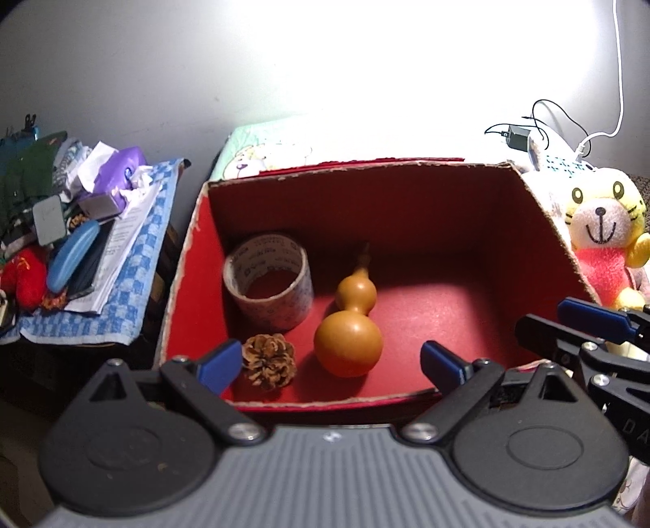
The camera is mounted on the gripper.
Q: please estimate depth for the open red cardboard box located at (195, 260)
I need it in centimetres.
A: 21.5cm.
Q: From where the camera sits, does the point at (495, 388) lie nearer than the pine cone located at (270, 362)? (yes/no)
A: Yes
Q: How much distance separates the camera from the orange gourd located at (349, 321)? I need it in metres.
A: I'd estimate 0.246m.
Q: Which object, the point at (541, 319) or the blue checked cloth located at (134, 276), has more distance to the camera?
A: The blue checked cloth located at (134, 276) is further away.
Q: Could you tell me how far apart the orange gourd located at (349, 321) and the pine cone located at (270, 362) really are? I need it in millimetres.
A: My estimate is 76mm.
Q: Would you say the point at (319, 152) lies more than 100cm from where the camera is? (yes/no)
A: No
